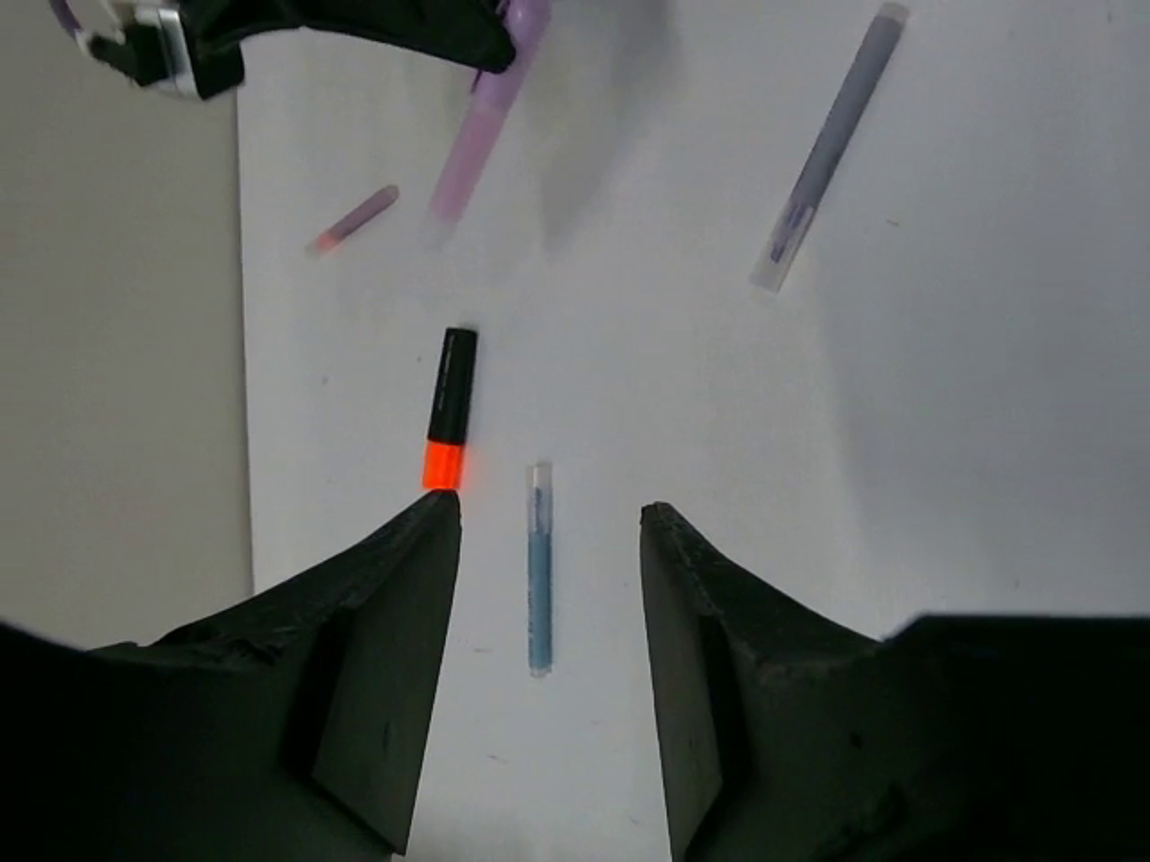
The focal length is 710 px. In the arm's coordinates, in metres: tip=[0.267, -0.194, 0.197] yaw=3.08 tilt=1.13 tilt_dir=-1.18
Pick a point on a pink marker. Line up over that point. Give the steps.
Pink marker: at (493, 99)
Going straight down, the gripper lands at: (870, 504)
Error right in the image ≈ -0.107 m
Error up in the image ≈ 0.164 m
Image right, in the arm's axes = (cos(yaw), sin(yaw)) = (cos(3.08), sin(3.08)) = (-0.998, 0.062)
Image up, in the arm's axes = (-sin(yaw), cos(yaw)) = (-0.062, -0.998)
Move = error right × image right + error up × image up = -0.107 × (-0.998, 0.062) + 0.164 × (-0.062, -0.998) = (0.097, -0.170) m
New position = tip + move = (0.267, -0.194) + (0.097, -0.170) = (0.364, -0.364) m
Distance to move = √(0.097² + (-0.170)²) = 0.196 m
Lined up to begin with (within 0.02 m)? 0.196 ≥ 0.02, so no
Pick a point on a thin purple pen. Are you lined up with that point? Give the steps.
Thin purple pen: at (378, 205)
Going straight down, the gripper lands at: (870, 504)
Error right in the image ≈ -0.348 m
Error up in the image ≈ 0.212 m
Image right, in the arm's axes = (cos(yaw), sin(yaw)) = (cos(3.08), sin(3.08)) = (-0.998, 0.062)
Image up, in the arm's axes = (-sin(yaw), cos(yaw)) = (-0.062, -0.998)
Move = error right × image right + error up × image up = -0.348 × (-0.998, 0.062) + 0.212 × (-0.062, -0.998) = (0.334, -0.233) m
New position = tip + move = (0.267, -0.194) + (0.334, -0.233) = (0.601, -0.427) m
Distance to move = √(0.334² + (-0.233)²) = 0.407 m
Lined up (within 0.02 m)? 0.407 ≥ 0.02, so no
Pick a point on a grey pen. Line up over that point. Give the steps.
Grey pen: at (884, 31)
Going straight down, the gripper lands at: (870, 504)
Error right in the image ≈ 0.014 m
Error up in the image ≈ 0.188 m
Image right, in the arm's axes = (cos(yaw), sin(yaw)) = (cos(3.08), sin(3.08)) = (-0.998, 0.062)
Image up, in the arm's axes = (-sin(yaw), cos(yaw)) = (-0.062, -0.998)
Move = error right × image right + error up × image up = 0.014 × (-0.998, 0.062) + 0.188 × (-0.062, -0.998) = (-0.026, -0.187) m
New position = tip + move = (0.267, -0.194) + (-0.026, -0.187) = (0.241, -0.381) m
Distance to move = √((-0.026)² + (-0.187)²) = 0.189 m
Lined up to begin with (within 0.02 m)? 0.189 ≥ 0.02, so no
